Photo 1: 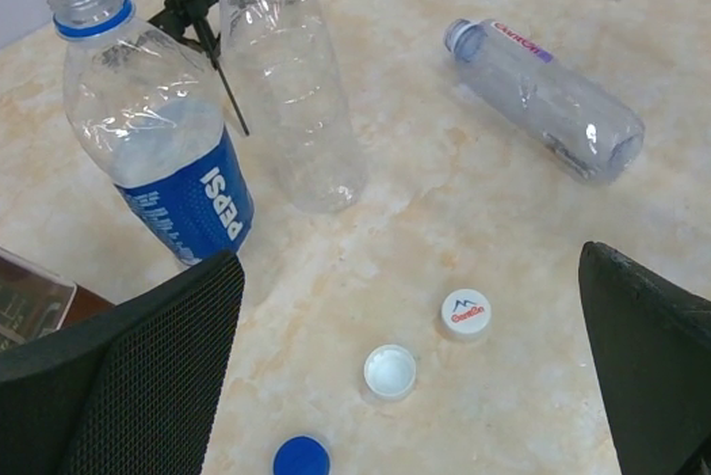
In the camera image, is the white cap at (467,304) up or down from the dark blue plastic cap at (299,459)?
Up.

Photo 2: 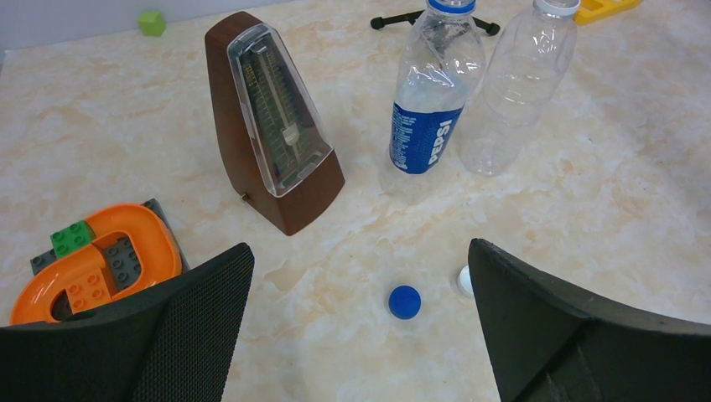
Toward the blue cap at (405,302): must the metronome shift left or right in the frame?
Right.

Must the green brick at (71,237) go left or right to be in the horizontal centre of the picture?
Right.

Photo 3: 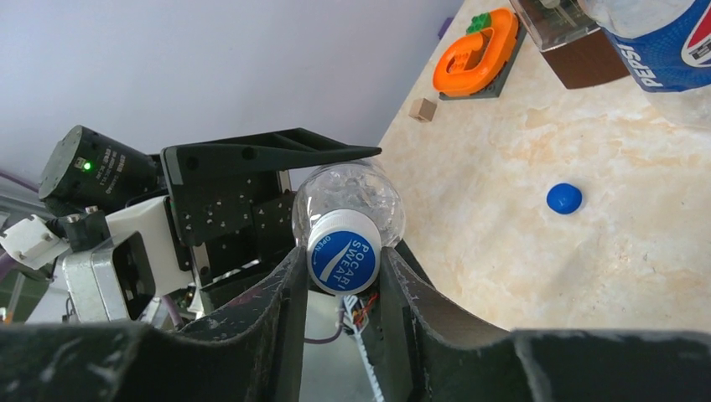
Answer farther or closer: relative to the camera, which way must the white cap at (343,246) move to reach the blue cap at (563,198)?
Farther.

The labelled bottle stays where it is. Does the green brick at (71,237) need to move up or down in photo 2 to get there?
Up.

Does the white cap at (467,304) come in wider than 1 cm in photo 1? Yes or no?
Yes.

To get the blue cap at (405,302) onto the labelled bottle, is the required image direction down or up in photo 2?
Up.

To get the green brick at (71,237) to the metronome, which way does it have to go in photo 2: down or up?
Up.

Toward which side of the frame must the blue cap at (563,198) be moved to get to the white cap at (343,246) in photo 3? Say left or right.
Left.

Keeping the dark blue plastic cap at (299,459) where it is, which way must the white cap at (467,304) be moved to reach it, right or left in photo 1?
Left.

